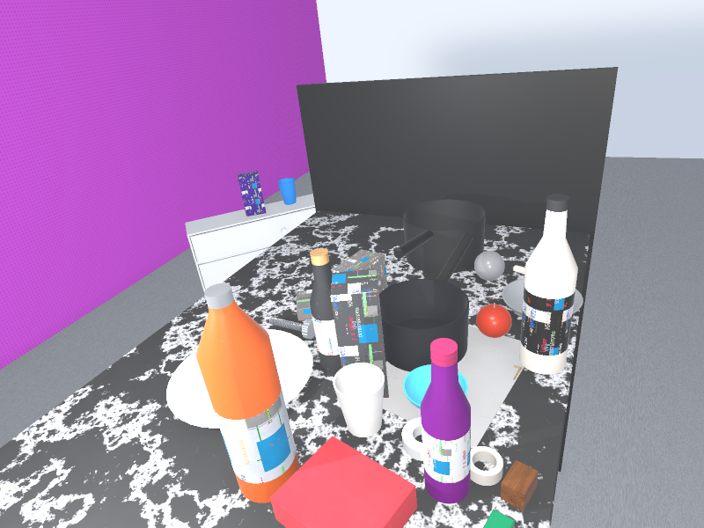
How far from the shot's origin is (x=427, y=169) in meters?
1.353

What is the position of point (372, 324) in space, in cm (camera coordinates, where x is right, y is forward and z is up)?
(3.1, 71.6, -9.2)

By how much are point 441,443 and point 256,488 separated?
257mm

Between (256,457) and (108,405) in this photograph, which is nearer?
(256,457)

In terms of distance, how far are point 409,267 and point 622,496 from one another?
3.693 ft

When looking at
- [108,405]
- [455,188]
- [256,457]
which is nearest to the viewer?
[256,457]

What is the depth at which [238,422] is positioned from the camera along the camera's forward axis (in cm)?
56.9

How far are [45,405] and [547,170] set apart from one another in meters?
2.425

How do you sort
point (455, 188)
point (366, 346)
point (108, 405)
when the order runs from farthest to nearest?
1. point (455, 188)
2. point (108, 405)
3. point (366, 346)

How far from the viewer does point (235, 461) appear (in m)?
0.612

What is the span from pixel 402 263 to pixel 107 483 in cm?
77.2

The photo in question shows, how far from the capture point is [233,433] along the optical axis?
0.580 meters

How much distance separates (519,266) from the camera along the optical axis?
109.6cm

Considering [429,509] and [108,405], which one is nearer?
[429,509]

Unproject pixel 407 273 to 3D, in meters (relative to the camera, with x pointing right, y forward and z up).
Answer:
(0.134, 1.151, -0.023)

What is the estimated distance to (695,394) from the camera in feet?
6.203

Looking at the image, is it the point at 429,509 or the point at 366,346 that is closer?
the point at 429,509

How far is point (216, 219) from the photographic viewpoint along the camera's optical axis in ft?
7.242

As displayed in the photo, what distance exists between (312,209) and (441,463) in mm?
1749

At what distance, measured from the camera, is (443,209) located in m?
1.254

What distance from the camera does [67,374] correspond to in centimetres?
246.6

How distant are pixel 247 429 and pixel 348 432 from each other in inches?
8.16

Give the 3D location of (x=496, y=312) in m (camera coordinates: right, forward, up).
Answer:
(0.266, 0.866, -0.090)
